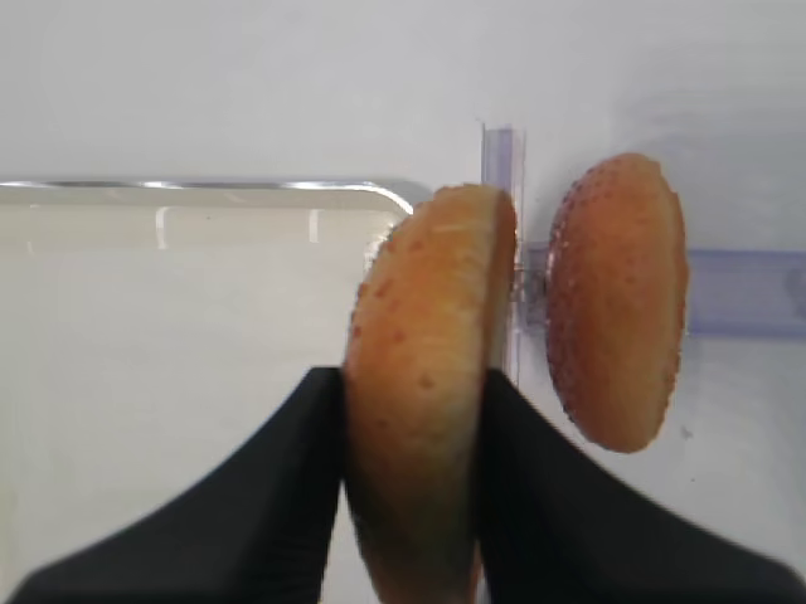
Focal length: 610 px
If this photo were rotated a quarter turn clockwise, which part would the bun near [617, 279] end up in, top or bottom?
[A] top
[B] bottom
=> B
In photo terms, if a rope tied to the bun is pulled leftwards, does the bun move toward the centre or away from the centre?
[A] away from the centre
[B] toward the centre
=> B
